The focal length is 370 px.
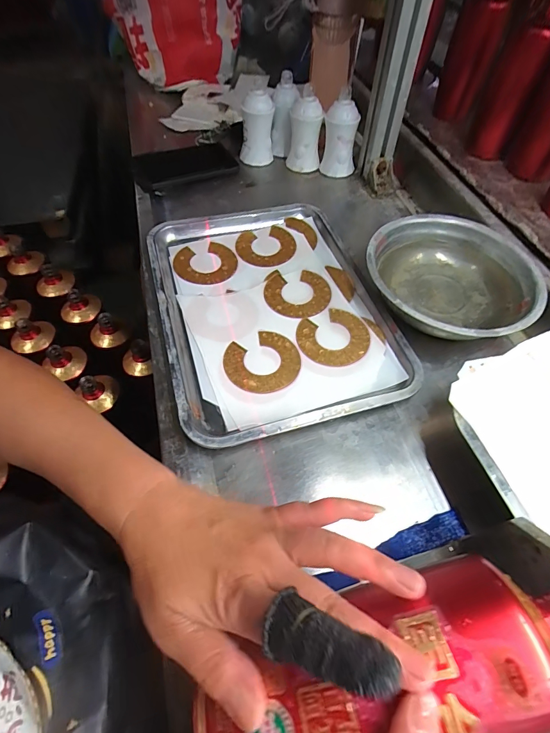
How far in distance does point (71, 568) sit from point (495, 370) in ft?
1.30

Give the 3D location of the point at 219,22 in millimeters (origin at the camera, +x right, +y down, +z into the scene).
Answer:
(-118, -735, 794)

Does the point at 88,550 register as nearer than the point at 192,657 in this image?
No

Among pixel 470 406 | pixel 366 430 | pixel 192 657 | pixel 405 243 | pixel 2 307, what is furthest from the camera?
pixel 2 307

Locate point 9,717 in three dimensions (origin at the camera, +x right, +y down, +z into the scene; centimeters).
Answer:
(-14.2, 18.8, 19.9)

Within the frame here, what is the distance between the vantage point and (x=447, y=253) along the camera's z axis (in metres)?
0.50

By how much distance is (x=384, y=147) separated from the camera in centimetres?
60.1

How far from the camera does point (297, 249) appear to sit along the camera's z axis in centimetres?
52.6

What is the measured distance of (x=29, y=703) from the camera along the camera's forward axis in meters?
0.22

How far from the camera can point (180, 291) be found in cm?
47.0

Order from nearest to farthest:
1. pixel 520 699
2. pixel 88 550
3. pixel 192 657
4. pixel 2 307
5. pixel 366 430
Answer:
pixel 520 699 → pixel 192 657 → pixel 88 550 → pixel 366 430 → pixel 2 307

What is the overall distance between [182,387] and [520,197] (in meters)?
0.59

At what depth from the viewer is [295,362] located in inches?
16.38

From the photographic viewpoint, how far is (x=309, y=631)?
0.15 meters

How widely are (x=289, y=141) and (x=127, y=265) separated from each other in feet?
2.90

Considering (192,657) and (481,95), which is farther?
(481,95)

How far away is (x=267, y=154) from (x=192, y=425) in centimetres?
54.9

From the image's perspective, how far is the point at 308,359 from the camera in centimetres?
42.1

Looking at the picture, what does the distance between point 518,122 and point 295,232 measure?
42.3 cm

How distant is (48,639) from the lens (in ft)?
0.81

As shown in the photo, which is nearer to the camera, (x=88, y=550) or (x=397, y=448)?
(x=88, y=550)

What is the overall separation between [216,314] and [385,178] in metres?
0.41

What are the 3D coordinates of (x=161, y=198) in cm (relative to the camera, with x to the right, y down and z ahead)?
(-18.3, -27.1, 59.8)
